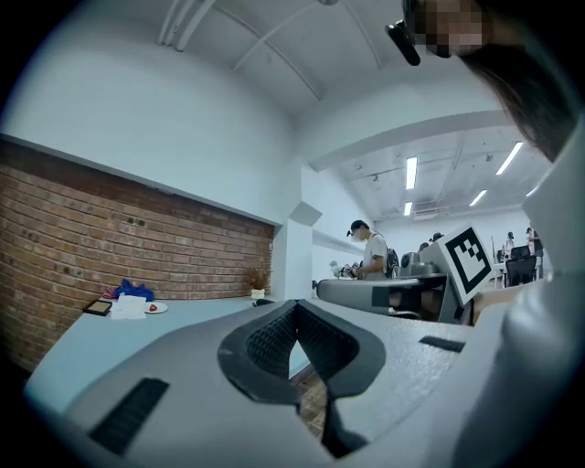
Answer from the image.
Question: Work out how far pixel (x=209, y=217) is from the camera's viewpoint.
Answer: Maybe 36.5 inches.

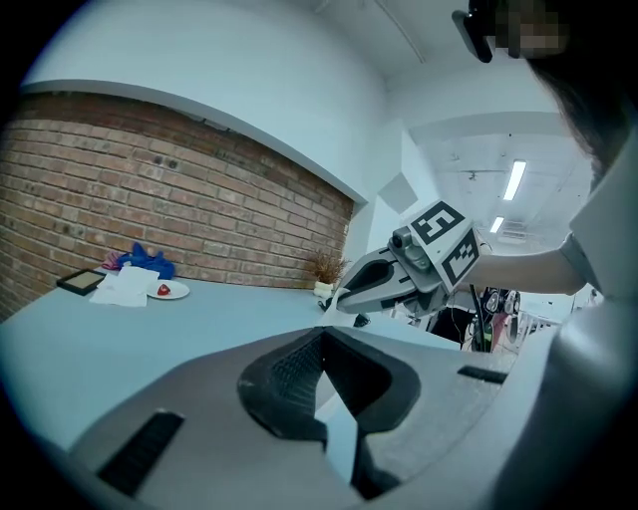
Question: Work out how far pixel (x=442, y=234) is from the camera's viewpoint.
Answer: Maybe 5.3 inches.

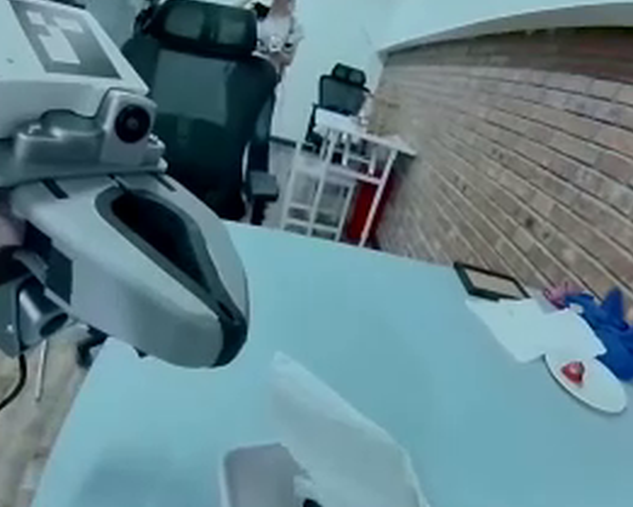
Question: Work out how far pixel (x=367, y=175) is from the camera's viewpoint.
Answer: Maybe 91.7 inches.

